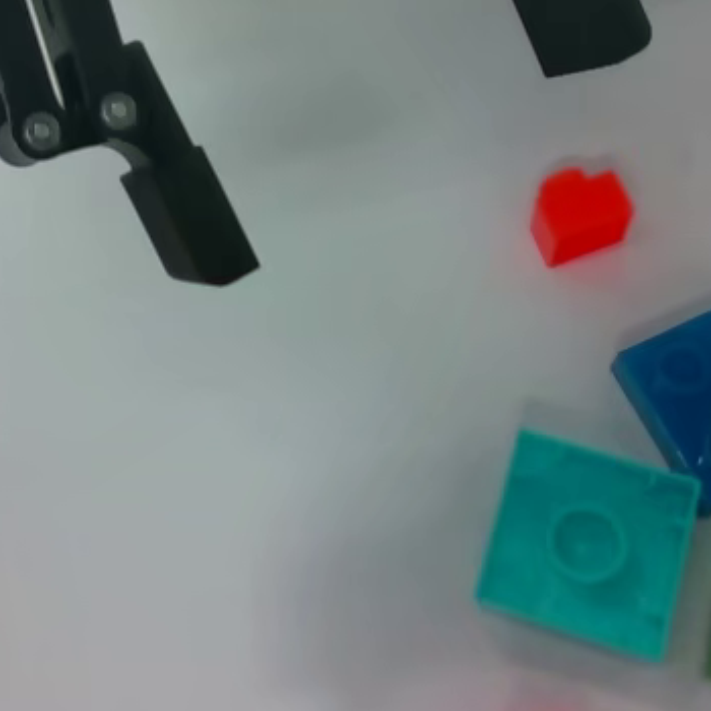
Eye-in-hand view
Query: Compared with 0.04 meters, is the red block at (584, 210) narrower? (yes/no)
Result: yes
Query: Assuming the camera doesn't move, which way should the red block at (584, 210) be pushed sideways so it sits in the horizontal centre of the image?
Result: left
